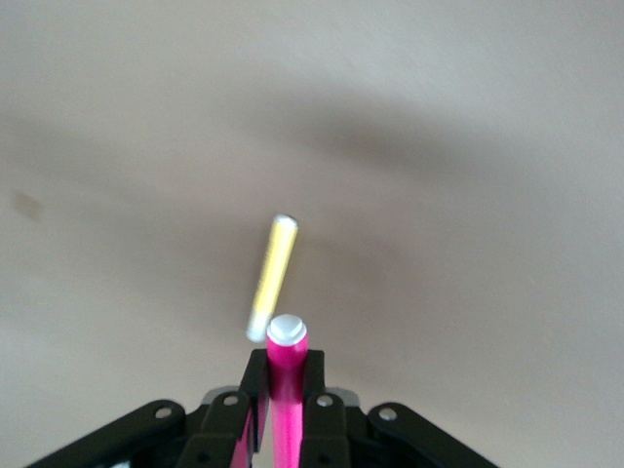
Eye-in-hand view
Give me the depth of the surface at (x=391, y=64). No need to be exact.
27 centimetres

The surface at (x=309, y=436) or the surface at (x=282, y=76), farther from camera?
the surface at (x=282, y=76)

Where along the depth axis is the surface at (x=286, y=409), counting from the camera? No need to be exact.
15 centimetres

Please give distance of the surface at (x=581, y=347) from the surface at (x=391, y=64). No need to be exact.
29 centimetres

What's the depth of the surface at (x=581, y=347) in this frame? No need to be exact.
33 centimetres

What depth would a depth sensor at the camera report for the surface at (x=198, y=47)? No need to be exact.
29 centimetres

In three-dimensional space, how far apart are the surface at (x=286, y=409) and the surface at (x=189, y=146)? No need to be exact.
24 centimetres

